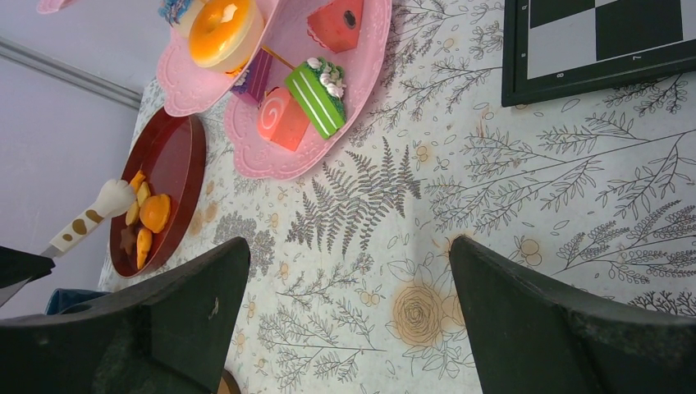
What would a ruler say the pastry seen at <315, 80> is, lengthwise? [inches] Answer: 2.7 inches
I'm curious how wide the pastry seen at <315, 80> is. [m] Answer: 0.046 meters
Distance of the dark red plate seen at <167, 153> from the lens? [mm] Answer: 632 millimeters
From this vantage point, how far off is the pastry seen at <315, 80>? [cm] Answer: 33.4 centimeters
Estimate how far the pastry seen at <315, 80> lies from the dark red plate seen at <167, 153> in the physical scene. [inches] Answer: 16.5 inches
